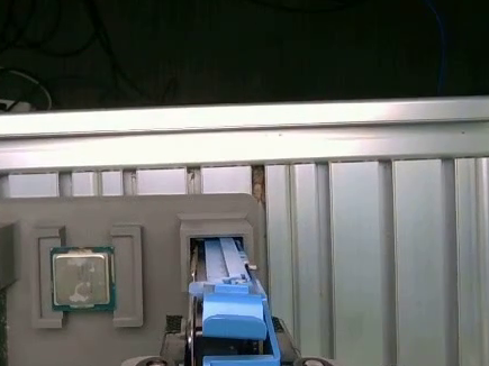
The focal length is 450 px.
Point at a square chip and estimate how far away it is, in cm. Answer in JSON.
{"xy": [83, 275], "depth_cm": 25.6}
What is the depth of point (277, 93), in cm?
111.9
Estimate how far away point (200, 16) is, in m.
1.112
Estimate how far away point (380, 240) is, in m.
0.279
